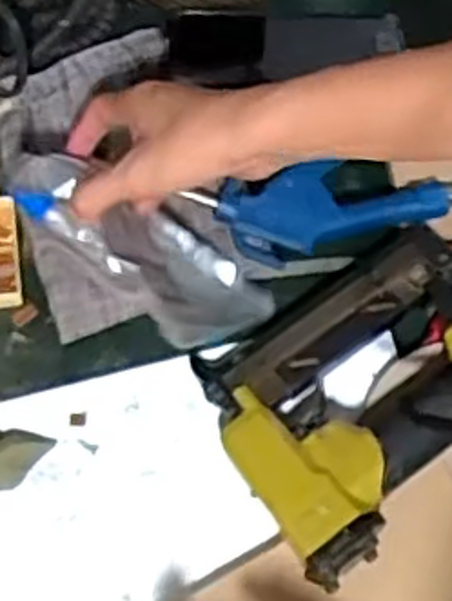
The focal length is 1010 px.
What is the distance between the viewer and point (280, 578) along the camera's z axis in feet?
1.960

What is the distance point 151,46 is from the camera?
69.4cm

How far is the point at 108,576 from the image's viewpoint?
0.605m

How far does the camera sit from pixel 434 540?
1.977 ft

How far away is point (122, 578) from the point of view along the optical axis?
604 millimetres

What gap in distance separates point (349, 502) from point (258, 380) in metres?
0.090

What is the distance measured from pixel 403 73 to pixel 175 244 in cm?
20.5

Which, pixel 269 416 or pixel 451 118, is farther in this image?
pixel 269 416

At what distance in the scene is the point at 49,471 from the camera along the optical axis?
2.036 feet

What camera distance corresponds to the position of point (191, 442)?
0.630 metres

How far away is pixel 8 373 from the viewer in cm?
63.4

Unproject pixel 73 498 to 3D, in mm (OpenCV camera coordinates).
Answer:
(-91, 116, 614)

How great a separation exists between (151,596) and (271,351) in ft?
0.513

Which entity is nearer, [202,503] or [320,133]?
[320,133]

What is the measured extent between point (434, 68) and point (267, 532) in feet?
0.972

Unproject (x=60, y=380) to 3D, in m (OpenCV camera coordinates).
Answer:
(-0.103, 0.049, 0.636)

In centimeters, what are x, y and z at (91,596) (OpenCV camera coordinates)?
(-7.8, 16.9, 60.3)

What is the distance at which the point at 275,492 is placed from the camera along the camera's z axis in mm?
575

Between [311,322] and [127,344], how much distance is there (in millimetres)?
116
